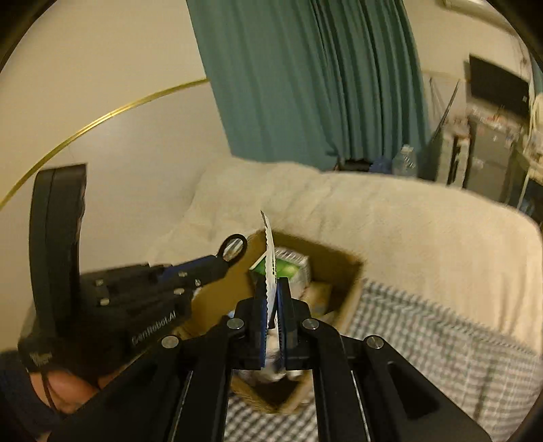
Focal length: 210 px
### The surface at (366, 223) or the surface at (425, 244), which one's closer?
The closer one is the surface at (425, 244).

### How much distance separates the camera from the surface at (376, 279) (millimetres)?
About 413 mm from the camera.

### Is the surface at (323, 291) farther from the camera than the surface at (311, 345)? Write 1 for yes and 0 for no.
1

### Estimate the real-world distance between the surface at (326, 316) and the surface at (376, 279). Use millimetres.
~145 mm

